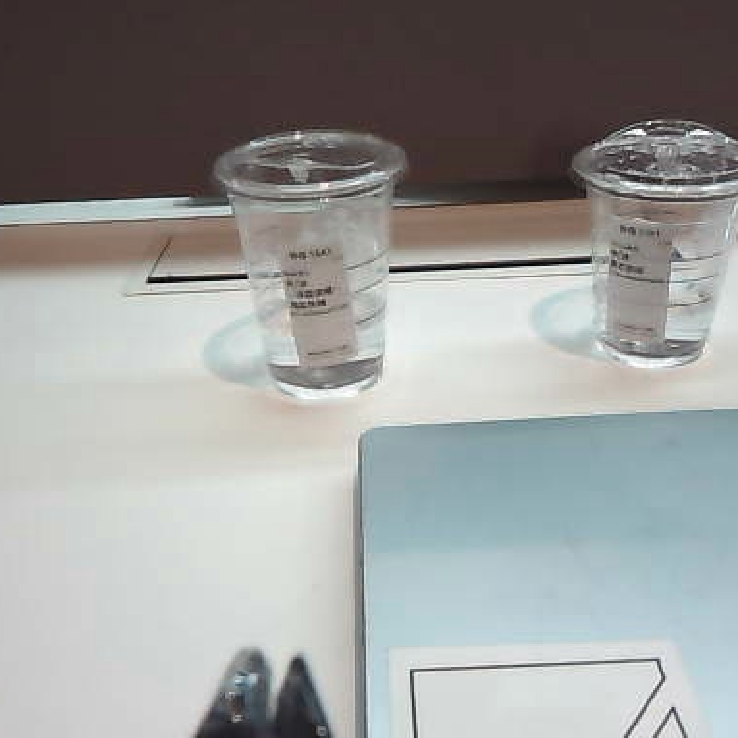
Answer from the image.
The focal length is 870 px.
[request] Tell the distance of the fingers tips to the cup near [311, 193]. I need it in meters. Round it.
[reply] Approximately 0.33 metres.
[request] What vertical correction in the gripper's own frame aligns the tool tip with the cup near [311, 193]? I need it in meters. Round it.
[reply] 0.06 metres down.
